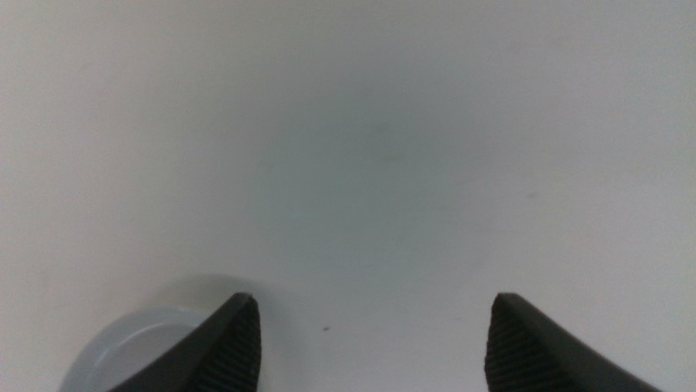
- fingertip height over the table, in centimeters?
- 25.4 centimeters
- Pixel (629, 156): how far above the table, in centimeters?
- 0.0 centimeters
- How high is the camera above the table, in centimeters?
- 37.4 centimeters
